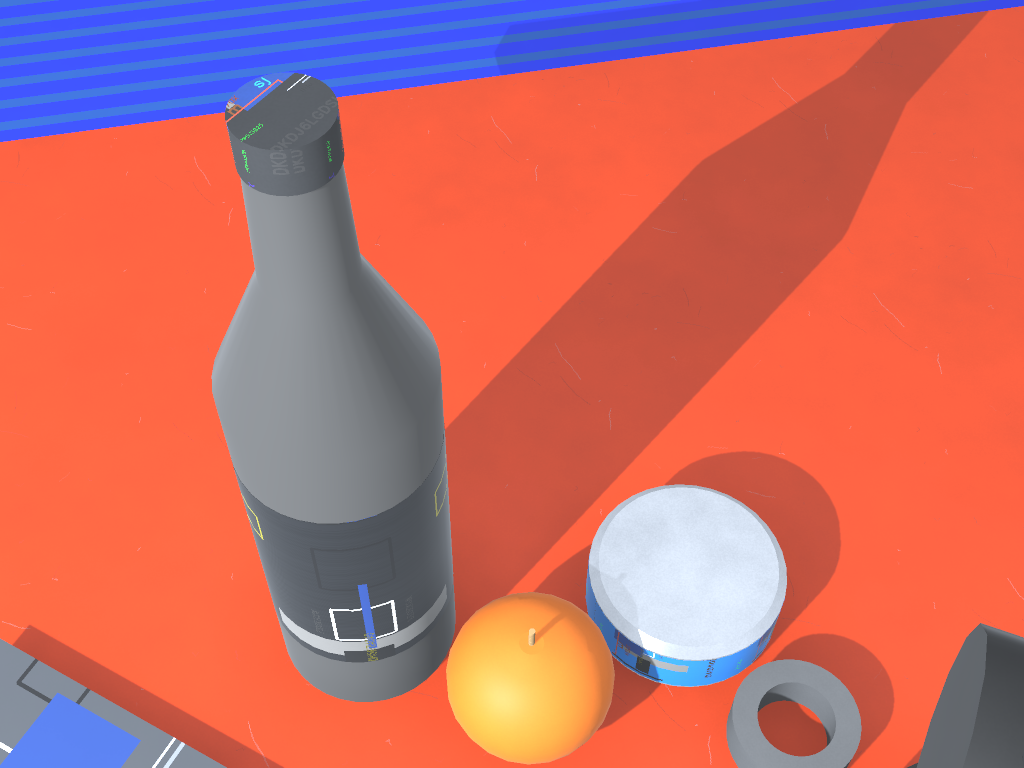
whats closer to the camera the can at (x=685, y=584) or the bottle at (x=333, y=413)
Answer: Closer: the bottle
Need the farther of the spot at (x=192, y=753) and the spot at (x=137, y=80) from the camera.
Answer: The spot at (x=137, y=80), by depth.
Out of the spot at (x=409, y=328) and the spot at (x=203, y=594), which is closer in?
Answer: The spot at (x=409, y=328), I think.
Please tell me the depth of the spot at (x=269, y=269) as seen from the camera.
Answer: 394 mm, roughly.
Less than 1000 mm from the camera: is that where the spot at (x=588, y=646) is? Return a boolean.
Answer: true
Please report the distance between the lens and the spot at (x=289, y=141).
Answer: The depth is 355 mm.
